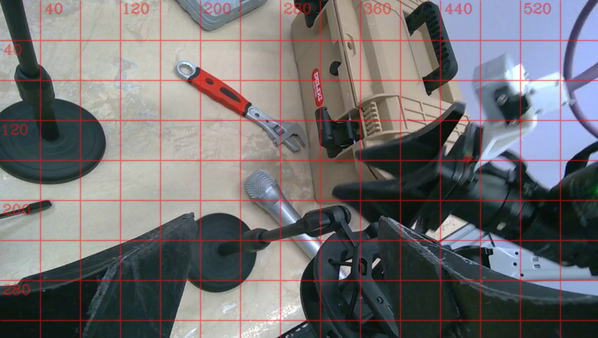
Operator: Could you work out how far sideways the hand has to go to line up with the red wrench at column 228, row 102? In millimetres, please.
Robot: Left: 117 mm
